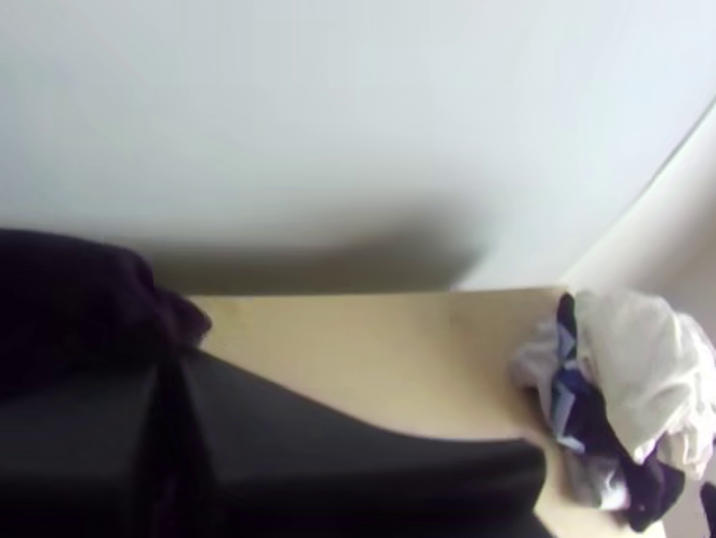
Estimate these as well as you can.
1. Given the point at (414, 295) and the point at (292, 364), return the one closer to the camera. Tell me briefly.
The point at (292, 364) is closest.
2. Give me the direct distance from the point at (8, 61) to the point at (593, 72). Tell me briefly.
approx 68.8 centimetres
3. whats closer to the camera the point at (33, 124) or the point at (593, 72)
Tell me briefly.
The point at (33, 124) is closer to the camera.
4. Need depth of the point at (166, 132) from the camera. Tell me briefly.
Estimated at 46.7 centimetres.
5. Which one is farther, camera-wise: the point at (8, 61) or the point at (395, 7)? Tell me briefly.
Looks like the point at (395, 7).
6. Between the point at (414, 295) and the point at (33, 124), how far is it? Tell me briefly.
46.6 centimetres or so.
